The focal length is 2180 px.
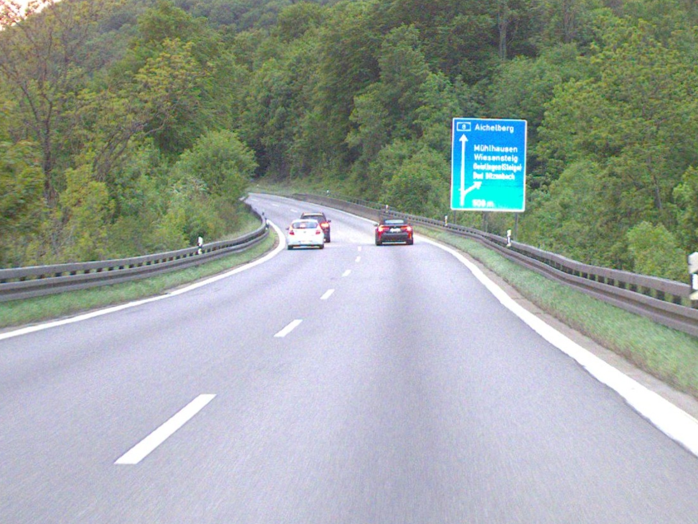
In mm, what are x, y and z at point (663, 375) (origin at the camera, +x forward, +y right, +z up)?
(22897, 3319, -1188)

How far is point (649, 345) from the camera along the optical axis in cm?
2597

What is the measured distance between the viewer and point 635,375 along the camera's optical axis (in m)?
22.7

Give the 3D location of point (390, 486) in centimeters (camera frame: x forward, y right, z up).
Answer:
(1301, 25, -132)

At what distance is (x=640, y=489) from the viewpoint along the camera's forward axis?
12.8 m

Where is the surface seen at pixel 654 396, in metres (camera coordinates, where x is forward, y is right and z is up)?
(19.83, 2.79, -1.22)

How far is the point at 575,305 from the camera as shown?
39.3 metres

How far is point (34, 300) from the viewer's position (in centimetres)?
3811

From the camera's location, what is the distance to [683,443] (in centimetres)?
1570

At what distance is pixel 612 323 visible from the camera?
105ft

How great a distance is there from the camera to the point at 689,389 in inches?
820

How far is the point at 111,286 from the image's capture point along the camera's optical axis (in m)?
46.2
